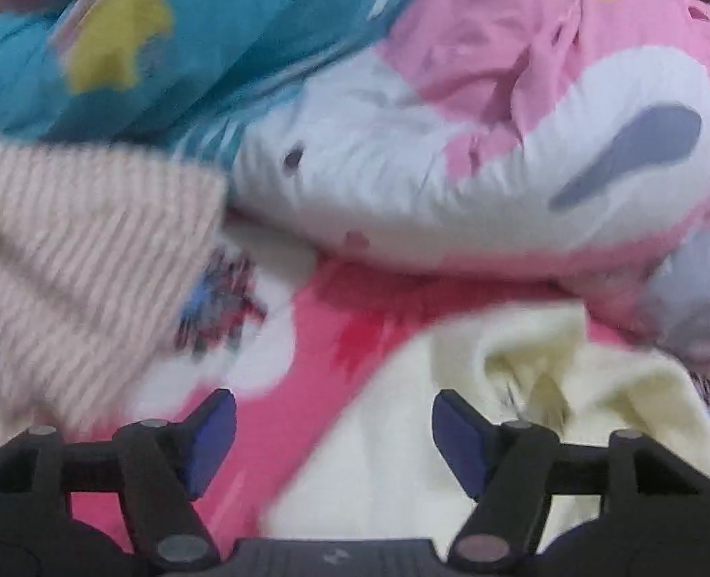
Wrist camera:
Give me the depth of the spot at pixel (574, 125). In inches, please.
About 14.5 in.
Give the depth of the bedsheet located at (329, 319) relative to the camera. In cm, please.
About 43.7 cm.
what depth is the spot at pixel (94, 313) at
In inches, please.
About 11.5 in.
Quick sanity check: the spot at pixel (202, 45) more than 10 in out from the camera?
Yes.
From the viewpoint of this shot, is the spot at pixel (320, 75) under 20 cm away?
No.
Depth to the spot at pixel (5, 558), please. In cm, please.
About 5.0 cm.
